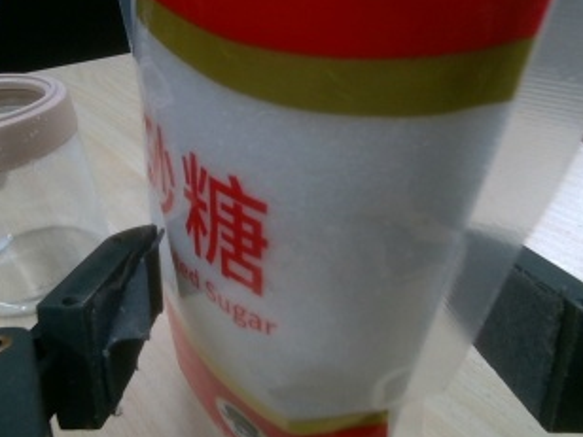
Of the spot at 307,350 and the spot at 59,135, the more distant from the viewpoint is the spot at 59,135.
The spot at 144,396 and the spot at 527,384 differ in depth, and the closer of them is the spot at 527,384.
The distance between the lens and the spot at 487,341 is 3 inches.
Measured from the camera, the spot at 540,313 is 3 inches away.
